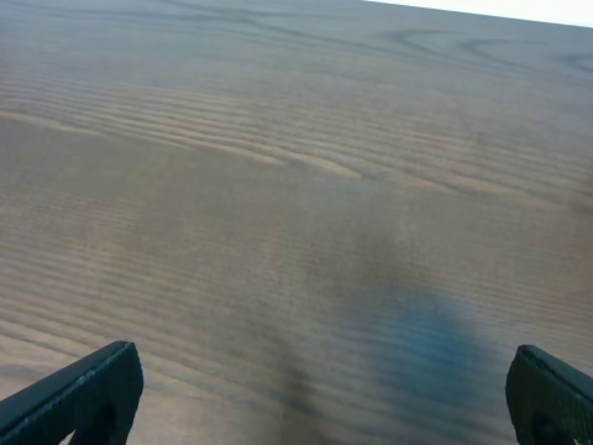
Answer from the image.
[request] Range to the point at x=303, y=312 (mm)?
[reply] ~238 mm
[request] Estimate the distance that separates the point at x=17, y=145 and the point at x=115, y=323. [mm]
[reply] ~205 mm
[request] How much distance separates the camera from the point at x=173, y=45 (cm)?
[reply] ~45.6 cm
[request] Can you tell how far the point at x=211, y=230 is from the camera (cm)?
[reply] ~28.1 cm
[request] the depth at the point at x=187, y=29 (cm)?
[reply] ~48.5 cm
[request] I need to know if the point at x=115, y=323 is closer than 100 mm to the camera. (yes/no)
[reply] no
